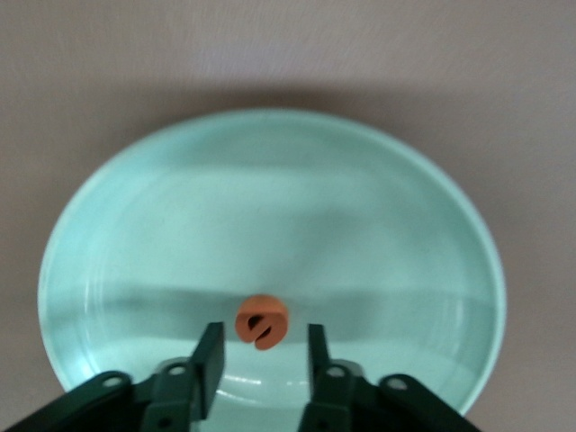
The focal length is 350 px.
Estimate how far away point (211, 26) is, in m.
0.132
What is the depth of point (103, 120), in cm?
14.4
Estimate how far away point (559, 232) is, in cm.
15.9
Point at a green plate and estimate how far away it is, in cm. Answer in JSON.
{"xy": [163, 226], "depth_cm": 15.4}
